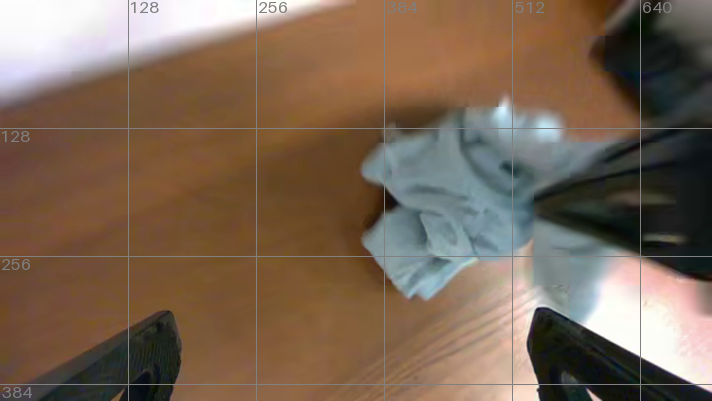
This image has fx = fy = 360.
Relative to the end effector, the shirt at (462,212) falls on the right.
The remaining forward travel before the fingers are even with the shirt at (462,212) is 22.8 cm.
